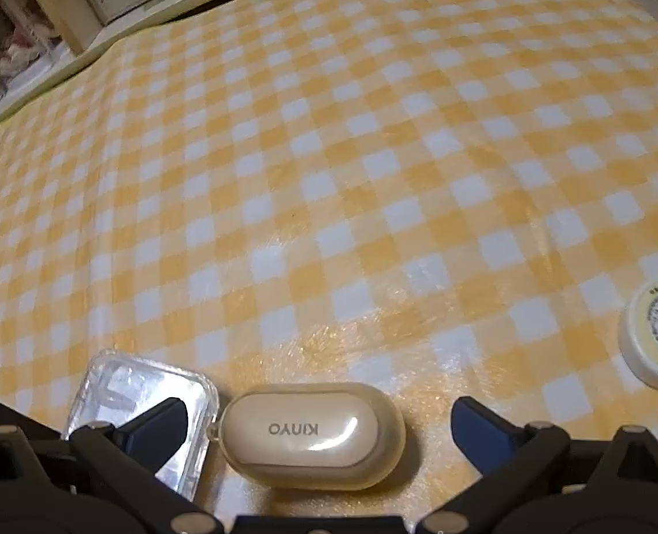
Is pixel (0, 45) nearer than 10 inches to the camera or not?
Nope.
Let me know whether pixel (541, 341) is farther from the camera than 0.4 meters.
Nope.
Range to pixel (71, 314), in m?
0.252 meters.
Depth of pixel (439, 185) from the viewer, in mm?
229 millimeters.
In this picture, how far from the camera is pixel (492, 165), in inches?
8.9 inches.
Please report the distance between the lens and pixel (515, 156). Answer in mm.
226 millimeters.
